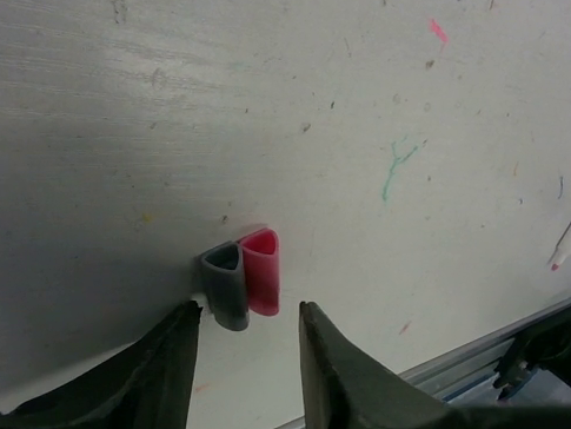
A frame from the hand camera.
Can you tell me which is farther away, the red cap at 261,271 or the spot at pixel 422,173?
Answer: I think the spot at pixel 422,173.
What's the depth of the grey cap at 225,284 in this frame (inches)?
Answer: 5 inches, roughly.
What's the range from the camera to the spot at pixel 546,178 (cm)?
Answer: That's 26 centimetres.
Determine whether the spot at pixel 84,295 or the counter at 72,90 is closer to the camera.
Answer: It's the counter at 72,90.
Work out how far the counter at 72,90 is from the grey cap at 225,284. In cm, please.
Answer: Roughly 7 centimetres.
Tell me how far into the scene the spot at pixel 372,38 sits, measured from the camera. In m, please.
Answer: Depth: 0.13 metres.
